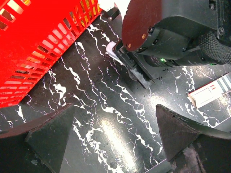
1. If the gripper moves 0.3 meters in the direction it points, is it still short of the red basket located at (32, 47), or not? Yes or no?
no
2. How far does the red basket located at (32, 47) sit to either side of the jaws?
For the red basket located at (32, 47): 0.154 meters to the left.
